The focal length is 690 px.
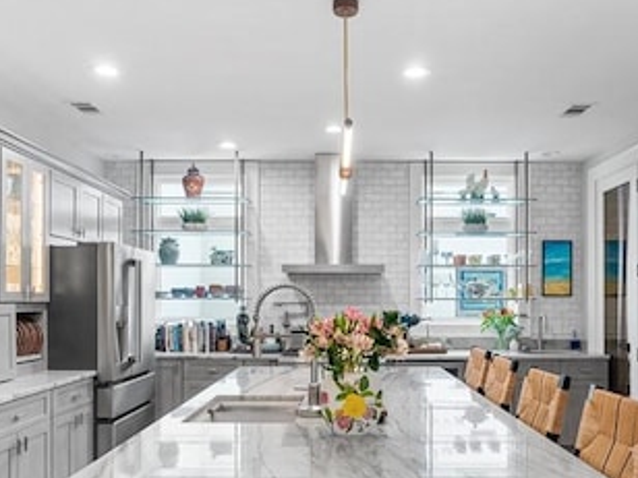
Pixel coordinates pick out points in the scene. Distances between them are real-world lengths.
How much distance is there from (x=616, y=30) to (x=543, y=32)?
339mm

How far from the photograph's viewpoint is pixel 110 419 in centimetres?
464

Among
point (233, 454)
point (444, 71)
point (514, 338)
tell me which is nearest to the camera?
point (233, 454)

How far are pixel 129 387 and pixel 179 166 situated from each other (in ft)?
7.87

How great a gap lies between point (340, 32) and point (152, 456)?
2297 mm

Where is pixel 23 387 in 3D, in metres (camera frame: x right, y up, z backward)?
(-1.59, -0.81, -3.76)

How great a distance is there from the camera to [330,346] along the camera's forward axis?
6.82ft

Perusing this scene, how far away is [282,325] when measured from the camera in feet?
20.8

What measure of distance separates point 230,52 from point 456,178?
133 inches

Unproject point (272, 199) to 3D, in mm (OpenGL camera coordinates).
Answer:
(-426, 355, -6533)

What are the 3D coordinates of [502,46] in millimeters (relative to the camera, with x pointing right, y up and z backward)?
(938, 973, -3571)

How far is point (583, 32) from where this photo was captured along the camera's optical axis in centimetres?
337

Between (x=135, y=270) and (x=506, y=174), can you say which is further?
(x=506, y=174)

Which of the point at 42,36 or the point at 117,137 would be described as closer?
the point at 42,36

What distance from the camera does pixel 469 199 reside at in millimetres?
6340

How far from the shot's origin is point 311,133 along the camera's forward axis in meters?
5.49

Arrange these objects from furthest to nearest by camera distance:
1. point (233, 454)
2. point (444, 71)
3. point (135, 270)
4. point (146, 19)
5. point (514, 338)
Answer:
point (514, 338), point (135, 270), point (444, 71), point (146, 19), point (233, 454)

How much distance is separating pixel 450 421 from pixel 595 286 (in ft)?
14.2

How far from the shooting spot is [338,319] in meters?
2.11

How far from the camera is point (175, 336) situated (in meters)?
6.02

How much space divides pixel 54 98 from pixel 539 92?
10.1 feet

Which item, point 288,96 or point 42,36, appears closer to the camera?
point 42,36

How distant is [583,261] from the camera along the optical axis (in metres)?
6.39
